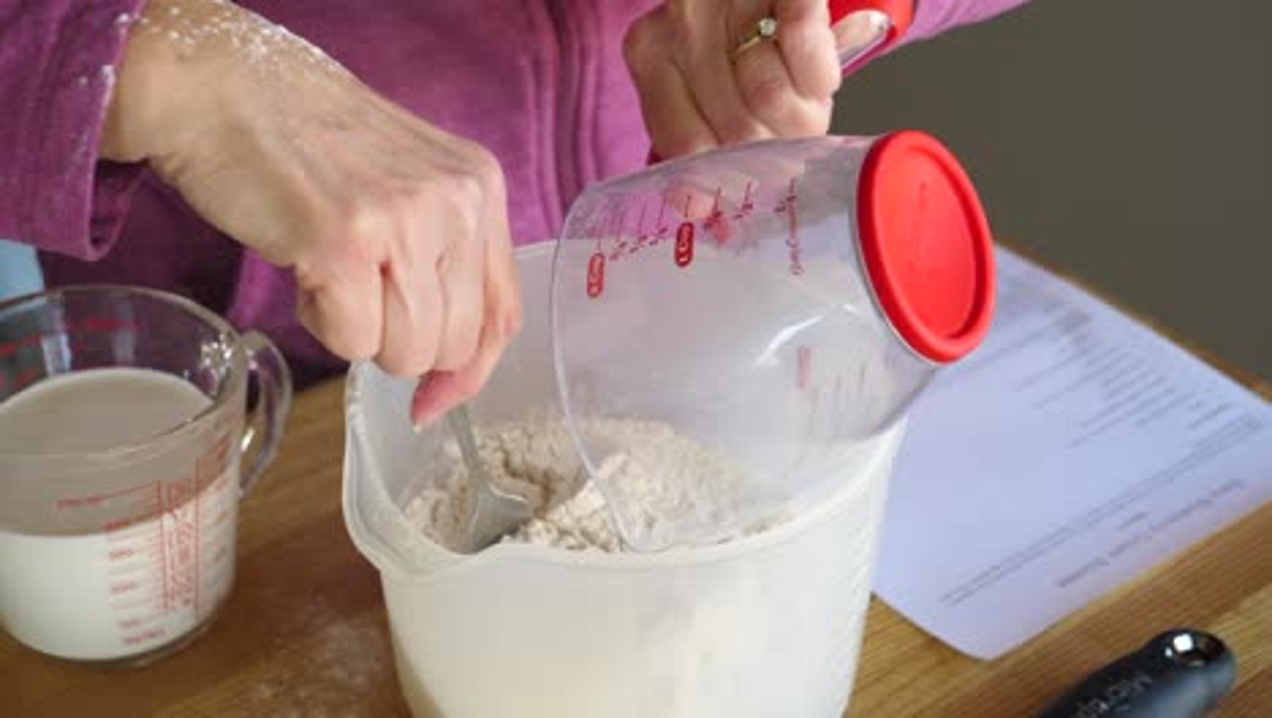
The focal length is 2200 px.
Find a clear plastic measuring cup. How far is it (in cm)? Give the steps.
Location: (765, 311)
Edge pixels: (574, 425), (971, 191)
Apparent size = √((971 - 574)² + (425 - 191)²) = 461 px
Real size ≈ 14.7 cm
Distance = focal length · real size / apparent size = 2200 · 14.7 / 461 = 70.2 cm
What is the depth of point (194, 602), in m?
0.82
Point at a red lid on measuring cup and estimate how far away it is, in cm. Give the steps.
Location: (925, 246)
Edge pixels: (898, 134), (955, 357)
Apparent size = √((955 - 898)² + (357 - 134)²) = 230 px
Real size ≈ 7.0 cm
Distance = focal length · real size / apparent size = 2200 · 7.0 / 230 = 67.0 cm
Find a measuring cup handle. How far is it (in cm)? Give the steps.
Location: (265, 406)
Edge pixels: (245, 493), (270, 341)
Apparent size = √((270 - 245)² + (493 - 341)²) = 154 px
Real size ≈ 6.1 cm
Distance = focal length · real size / apparent size = 2200 · 6.1 / 154 = 87.1 cm
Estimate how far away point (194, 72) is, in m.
0.69
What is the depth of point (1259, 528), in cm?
88.4
